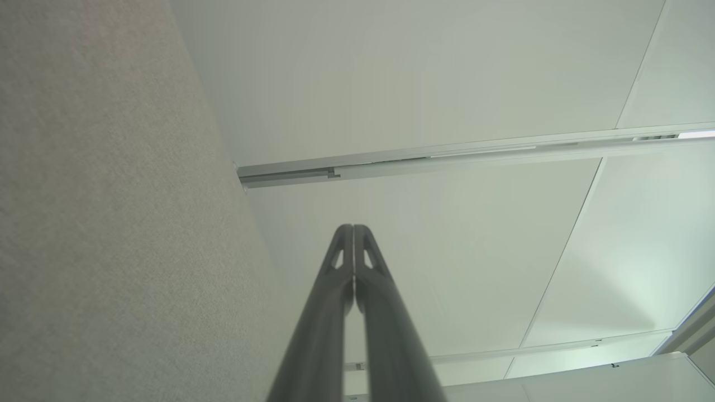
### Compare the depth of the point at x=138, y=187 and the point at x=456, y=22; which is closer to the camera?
the point at x=138, y=187

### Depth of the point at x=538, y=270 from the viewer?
~0.845 m

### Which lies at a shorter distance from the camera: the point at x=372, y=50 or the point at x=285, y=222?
the point at x=372, y=50

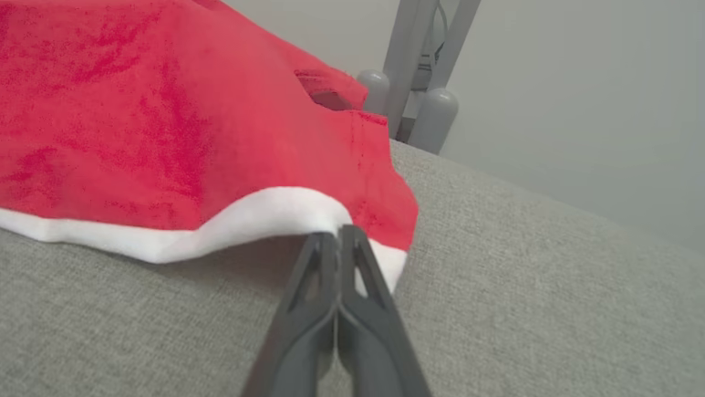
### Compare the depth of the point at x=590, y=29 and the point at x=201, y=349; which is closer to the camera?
the point at x=201, y=349

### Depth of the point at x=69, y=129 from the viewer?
~0.158 m

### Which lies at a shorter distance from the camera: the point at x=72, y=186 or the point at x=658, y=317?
the point at x=72, y=186

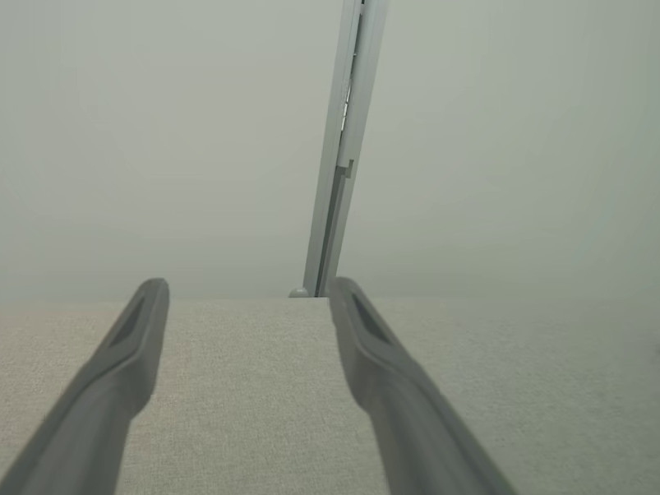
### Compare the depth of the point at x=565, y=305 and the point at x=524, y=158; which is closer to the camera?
the point at x=565, y=305

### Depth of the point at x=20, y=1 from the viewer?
~0.477 m

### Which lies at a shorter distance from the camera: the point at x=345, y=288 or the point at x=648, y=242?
the point at x=345, y=288

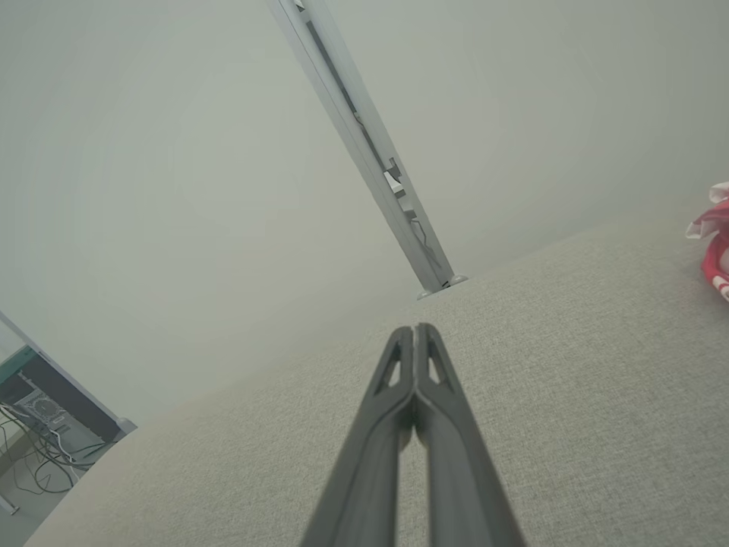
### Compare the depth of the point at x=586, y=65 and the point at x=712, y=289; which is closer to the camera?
the point at x=712, y=289

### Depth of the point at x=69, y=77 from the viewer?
~0.643 m

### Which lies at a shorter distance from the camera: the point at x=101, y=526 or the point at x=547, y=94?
the point at x=101, y=526

